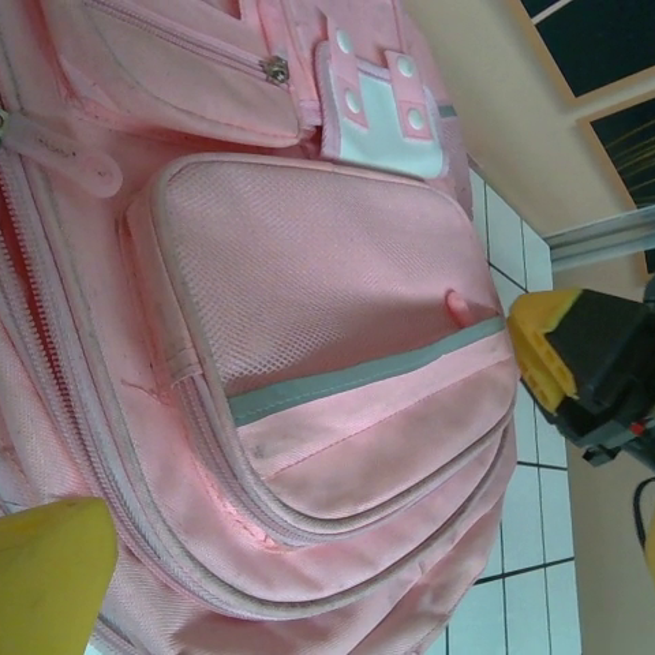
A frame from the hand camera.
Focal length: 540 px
Forward distance along the tool axis, fingertips to the bag seen at (x=228, y=328)?
Close to 9.3 cm.
Does the hand's line of travel pass the bag seen at (x=228, y=328) at a distance of 2.4 cm or less?
no
